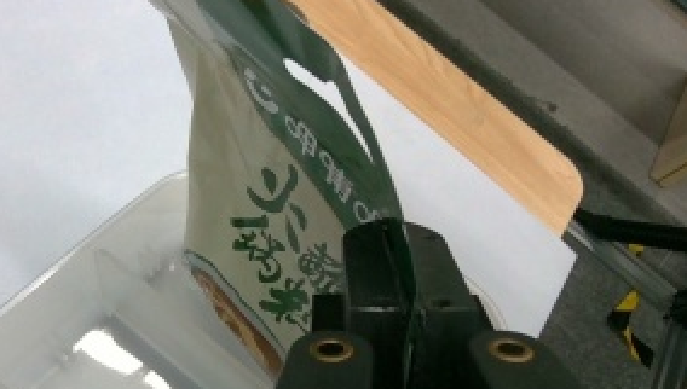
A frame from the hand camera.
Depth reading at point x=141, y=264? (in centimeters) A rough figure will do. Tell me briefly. About 23 cm from the camera.
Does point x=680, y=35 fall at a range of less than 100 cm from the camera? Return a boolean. False
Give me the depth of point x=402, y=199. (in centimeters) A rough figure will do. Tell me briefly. Roughly 31 cm from the viewpoint.
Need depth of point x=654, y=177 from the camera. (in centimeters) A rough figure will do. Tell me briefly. Maybe 136 cm.
